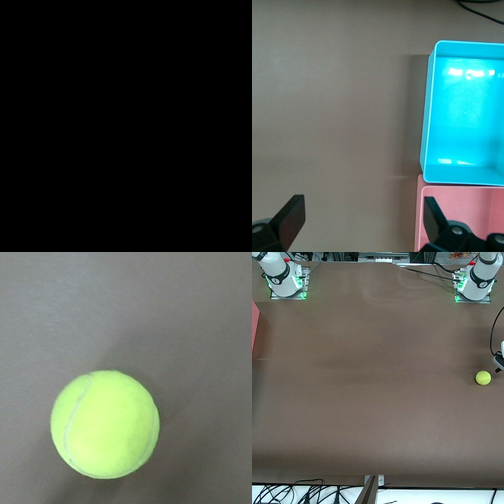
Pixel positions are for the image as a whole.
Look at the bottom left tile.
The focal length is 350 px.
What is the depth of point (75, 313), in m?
0.232
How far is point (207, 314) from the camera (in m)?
0.231
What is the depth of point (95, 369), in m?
0.233
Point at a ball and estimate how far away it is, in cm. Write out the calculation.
Position in the image: (104, 424)
Edges: (50, 424), (159, 424)
Apparent size = 159 − 50 = 109 px
Actual size ≈ 5.8 cm
Depth = focal length × actual size ÷ apparent size = 350 × 5.8 ÷ 109 = 18.6 cm
